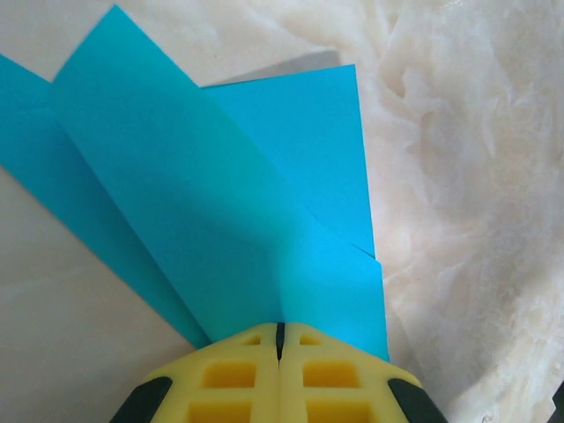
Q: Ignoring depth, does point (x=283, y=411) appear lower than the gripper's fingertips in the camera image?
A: Yes.
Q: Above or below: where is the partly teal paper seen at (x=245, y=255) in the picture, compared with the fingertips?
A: Above.
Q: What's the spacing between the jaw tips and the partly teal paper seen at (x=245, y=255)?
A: Approx. 2.7 centimetres.
